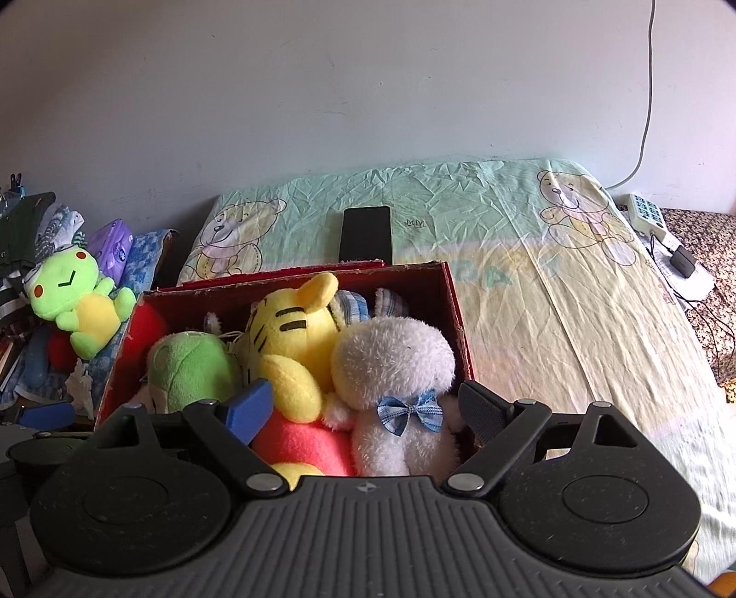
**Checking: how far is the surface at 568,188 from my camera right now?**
Roughly 539 mm.

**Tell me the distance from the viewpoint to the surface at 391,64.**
Roughly 478 mm.

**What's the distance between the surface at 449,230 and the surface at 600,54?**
Roughly 500 mm.

